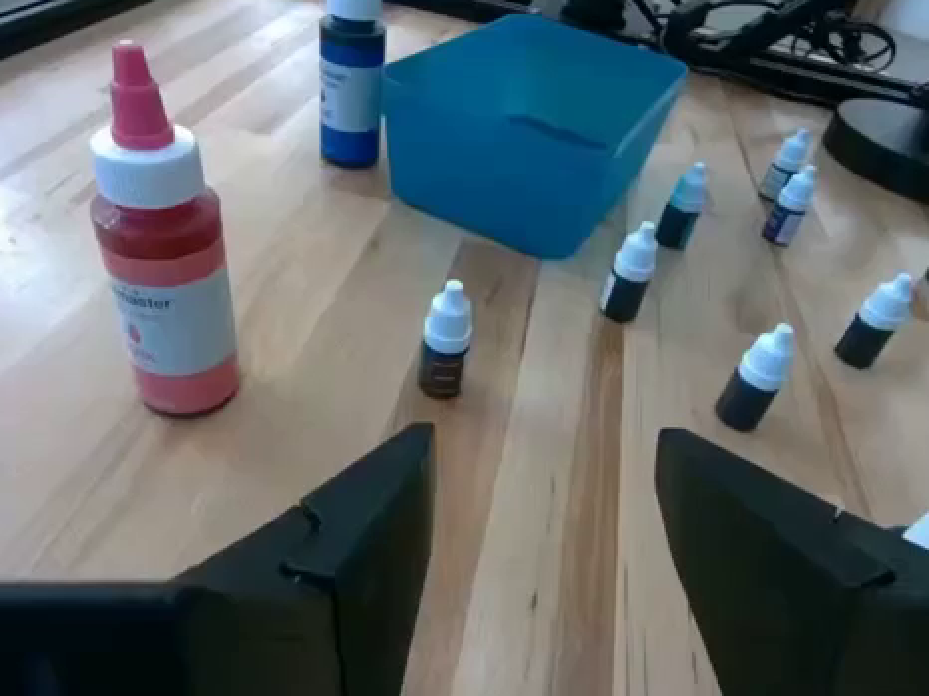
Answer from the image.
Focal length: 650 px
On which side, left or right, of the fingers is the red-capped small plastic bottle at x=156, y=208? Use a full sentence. Horizontally, the red-capped small plastic bottle at x=156, y=208 is offset from the gripper to the left.
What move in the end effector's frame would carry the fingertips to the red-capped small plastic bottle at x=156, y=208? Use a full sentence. It's 0.103 m to the left, 0.031 m up and 0.080 m forward in the gripper's frame.
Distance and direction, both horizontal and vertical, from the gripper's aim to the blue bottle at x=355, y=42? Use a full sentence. Centering the claw on the blue bottle at x=355, y=42 means moving it 0.085 m to the left and 0.089 m up.
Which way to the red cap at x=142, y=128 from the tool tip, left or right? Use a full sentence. With the gripper as reference, the red cap at x=142, y=128 sits to the left.
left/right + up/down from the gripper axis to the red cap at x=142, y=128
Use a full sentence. Move the gripper 0.103 m to the left and 0.052 m up.
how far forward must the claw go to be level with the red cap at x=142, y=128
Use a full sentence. The gripper's remaining advance to be level with the red cap at x=142, y=128 is 0.078 m.
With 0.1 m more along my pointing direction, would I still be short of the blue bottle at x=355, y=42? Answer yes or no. yes
